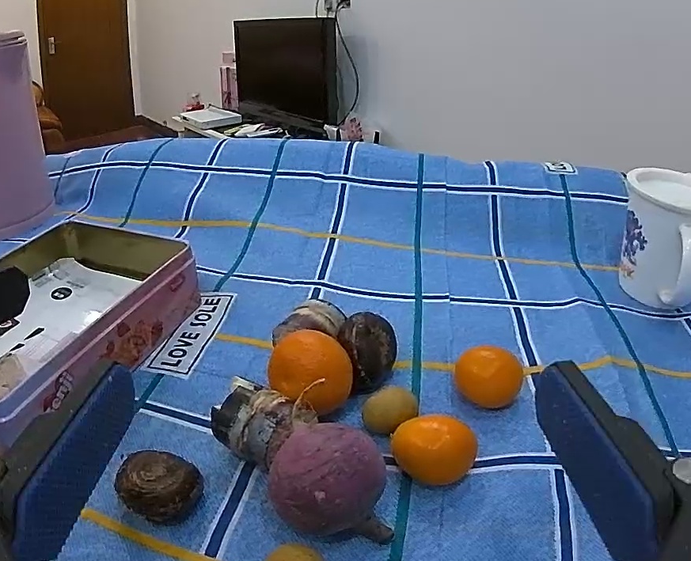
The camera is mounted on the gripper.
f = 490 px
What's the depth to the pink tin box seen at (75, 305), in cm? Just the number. 34.4
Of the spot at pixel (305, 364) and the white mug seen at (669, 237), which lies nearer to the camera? spot at pixel (305, 364)
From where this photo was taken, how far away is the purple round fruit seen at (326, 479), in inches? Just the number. 7.0
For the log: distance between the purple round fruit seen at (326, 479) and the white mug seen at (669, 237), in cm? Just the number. 30.7
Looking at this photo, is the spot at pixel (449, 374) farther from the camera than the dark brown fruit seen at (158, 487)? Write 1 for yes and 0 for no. 1
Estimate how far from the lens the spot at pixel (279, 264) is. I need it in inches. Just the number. 16.0
